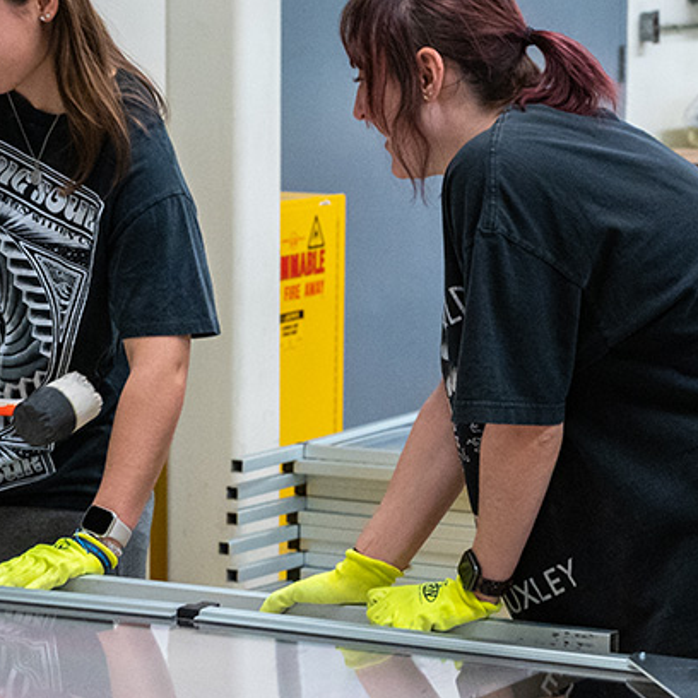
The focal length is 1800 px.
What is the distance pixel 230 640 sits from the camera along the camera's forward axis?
2.15 metres

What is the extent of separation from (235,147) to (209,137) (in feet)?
0.31

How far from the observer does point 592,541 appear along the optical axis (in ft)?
7.00

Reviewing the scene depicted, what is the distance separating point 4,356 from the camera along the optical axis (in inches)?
99.0

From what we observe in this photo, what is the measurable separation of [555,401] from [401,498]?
0.46m

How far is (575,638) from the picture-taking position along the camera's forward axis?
2.09 meters

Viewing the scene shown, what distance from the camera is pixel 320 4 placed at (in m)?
5.32

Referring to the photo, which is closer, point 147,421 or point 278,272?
point 147,421

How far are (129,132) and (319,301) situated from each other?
2630 mm

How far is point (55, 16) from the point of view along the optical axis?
242 centimetres

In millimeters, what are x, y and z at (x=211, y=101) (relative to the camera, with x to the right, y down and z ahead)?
(-352, -633, 4622)

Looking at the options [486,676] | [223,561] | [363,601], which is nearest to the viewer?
[486,676]

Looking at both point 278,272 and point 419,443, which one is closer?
point 419,443

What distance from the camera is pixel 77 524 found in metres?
2.53

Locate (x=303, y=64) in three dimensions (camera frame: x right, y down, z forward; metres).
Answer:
(-0.13, -0.83, 5.27)

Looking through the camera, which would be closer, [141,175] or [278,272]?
[141,175]

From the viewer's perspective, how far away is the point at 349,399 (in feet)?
18.4

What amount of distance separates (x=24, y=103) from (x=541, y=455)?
92 centimetres

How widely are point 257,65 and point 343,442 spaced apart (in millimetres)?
1176

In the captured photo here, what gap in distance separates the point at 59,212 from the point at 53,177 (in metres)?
0.05

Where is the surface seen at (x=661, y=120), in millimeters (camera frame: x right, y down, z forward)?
(1237, -905, 7093)

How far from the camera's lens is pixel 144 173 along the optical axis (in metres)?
2.43

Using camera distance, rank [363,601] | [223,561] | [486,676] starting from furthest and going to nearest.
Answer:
1. [223,561]
2. [363,601]
3. [486,676]
